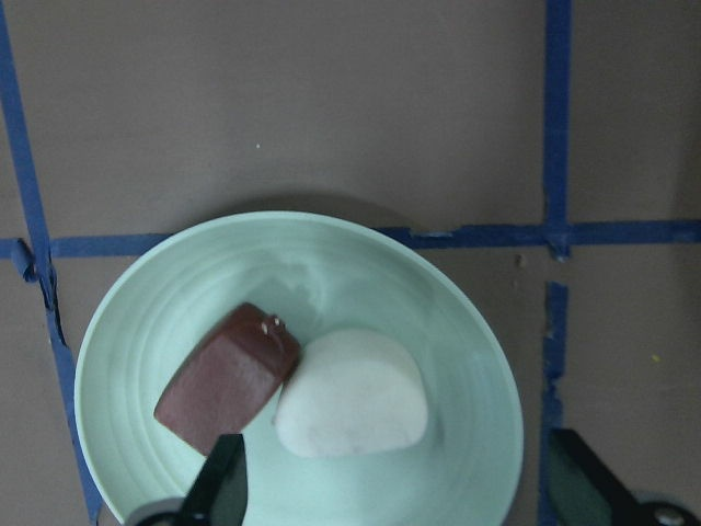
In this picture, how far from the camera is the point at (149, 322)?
23.6 cm
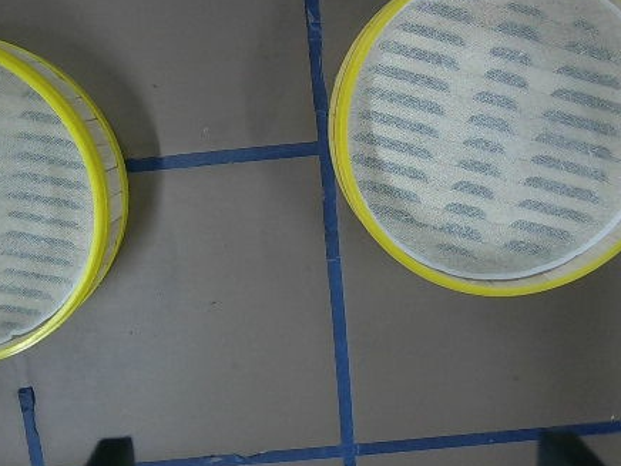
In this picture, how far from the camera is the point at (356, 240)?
50.2 cm
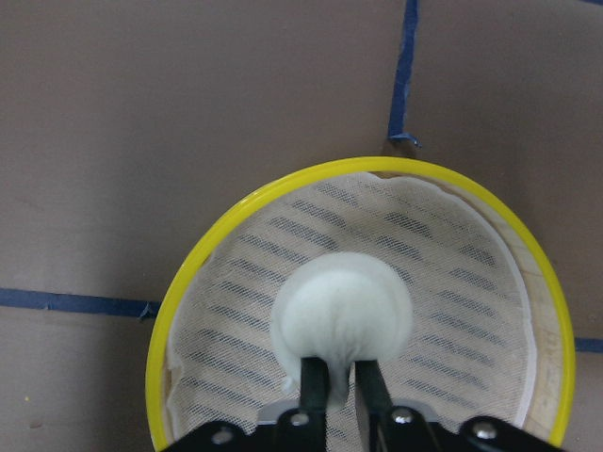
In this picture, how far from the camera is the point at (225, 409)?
24.0 cm
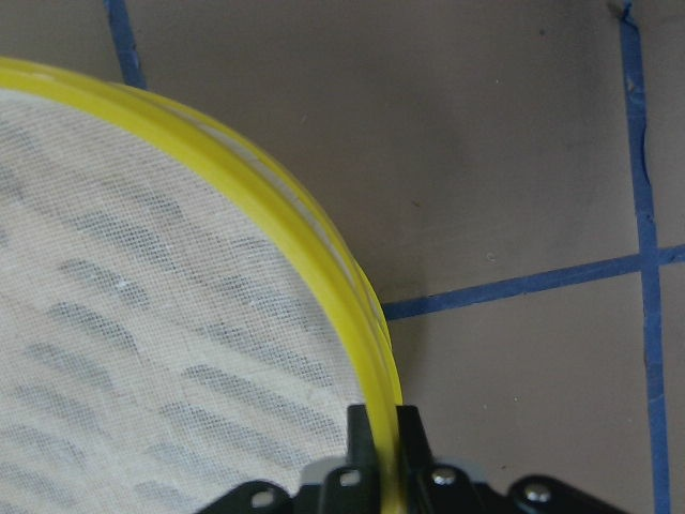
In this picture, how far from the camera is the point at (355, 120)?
25.0 cm
